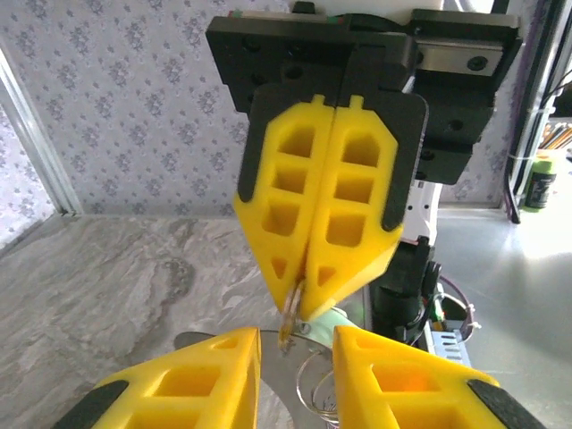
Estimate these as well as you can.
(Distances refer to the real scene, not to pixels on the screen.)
Query: Measure the straight-line distance from the spot at (279, 21) to the spot at (365, 34).
Result: About 1.2 inches.
Query: Checking: how far is the spot at (279, 21) from my camera right now?
Result: About 4.6 inches.
Query: Of the two, the spot at (109, 241) and the spot at (462, 47), which one is farther back?
Result: The spot at (109, 241).
Query: How far away from the viewer does the spot at (47, 341) sit?
Result: About 20.2 inches.
Query: Measure the spot at (109, 241) to the spot at (462, 47), straight line.
Result: About 29.5 inches.
Query: Quick one: depth of the spot at (399, 279)?
Result: About 16.4 inches.
